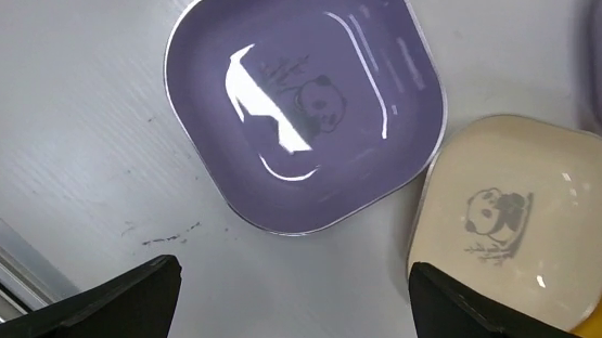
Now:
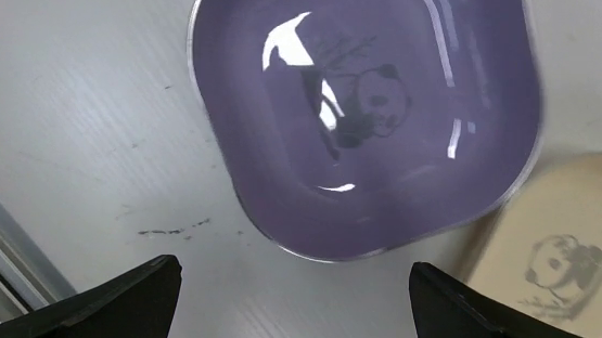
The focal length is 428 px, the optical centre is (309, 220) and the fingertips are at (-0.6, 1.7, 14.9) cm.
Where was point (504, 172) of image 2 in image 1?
[427, 141]
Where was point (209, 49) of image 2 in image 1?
[180, 82]
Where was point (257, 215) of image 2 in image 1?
[239, 207]
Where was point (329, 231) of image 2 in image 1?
[299, 212]
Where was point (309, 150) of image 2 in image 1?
[272, 150]
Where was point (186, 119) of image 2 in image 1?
[169, 142]
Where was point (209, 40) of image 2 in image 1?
[179, 76]
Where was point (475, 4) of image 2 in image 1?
[376, 19]
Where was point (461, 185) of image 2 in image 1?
[396, 158]
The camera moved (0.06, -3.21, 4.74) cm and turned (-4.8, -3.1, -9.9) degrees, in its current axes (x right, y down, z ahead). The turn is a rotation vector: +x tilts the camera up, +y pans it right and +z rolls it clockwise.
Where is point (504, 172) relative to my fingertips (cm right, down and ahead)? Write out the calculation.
In image 1: (427, 141)
Lens distortion: small
Without the rotation = (427, 141) rotated by (4.8, 3.1, 9.9) degrees = (470, 126)
Disparity in y = 126 - 172 = -46 px
Pixels from centre = 126 - 220 = -94 px
Depth = (focal length * move down - pixels from centre * move ahead) / disparity = (428 * (-3.21) - (-94) * 4.74) / (-46) = (-1373.88 - (-445.56)) / (-46) = -928.32 / (-46) = 20.2 cm
Right of the camera ≈ 9.3 cm
Down from the camera ≈ -2.3 cm
From the fingertips = (right, down, depth) - fingertips = (9.3, -2.3, 20.2) - (-0.6, 1.7, 14.9) = (9.9, -4.0, 5.3) cm
If I closed now, would that point be between the fingertips? no
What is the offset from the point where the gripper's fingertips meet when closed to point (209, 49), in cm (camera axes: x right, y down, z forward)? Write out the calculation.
In image 1: (180, 82)
Lens distortion: small
Without the rotation = (180, 82) rotated by (4.8, 3.1, 9.9) degrees = (230, 25)
Disparity in y = 25 - 49 = -24 px
Pixels from centre = 25 - 220 = -195 px
Depth = (focal length * move down - pixels from centre * move ahead) / disparity = (428 * (-3.21) - (-195) * 4.74) / (-24) = (-1373.88 - (-924.3)) / (-24) = -449.58 / (-24) = 18.7 cm
Right of the camera = (x - centre x) * depth / focal length = (209 - 309) * 18.7 / 428 = -4.4 cm
Down from the camera = (y - centre y) * depth / focal length = (49 - 220) * 18.7 / 428 = -7.5 cm
From the fingertips = (right, down, depth) - fingertips = (-4.4, -7.5, 18.7) - (-0.6, 1.7, 14.9) = (-3.8, -9.2, 3.8) cm
If I closed now, would that point be between the fingertips? no
